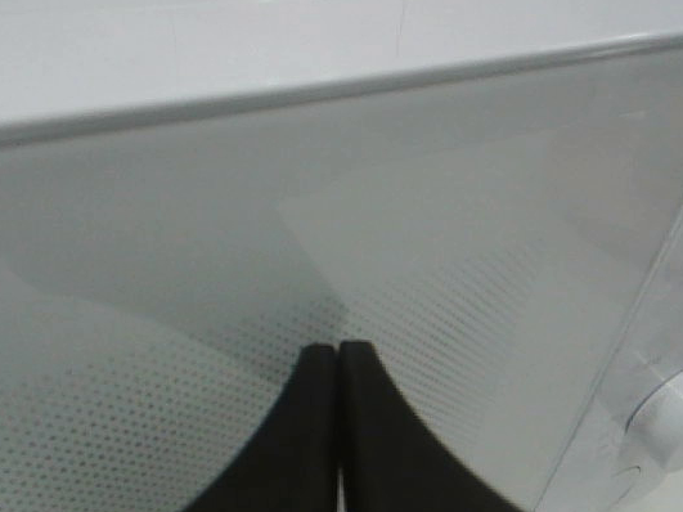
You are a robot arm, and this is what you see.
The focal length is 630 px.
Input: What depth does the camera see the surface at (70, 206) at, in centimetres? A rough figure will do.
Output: 9 centimetres
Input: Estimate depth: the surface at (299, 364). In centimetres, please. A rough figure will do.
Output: 11 centimetres
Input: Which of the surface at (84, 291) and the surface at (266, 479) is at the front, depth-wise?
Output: The surface at (266, 479)
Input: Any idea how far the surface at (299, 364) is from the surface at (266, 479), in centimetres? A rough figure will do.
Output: 3 centimetres
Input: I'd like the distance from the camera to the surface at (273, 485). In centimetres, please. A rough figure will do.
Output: 7 centimetres
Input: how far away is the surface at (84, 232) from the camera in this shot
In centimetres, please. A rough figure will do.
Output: 9 centimetres
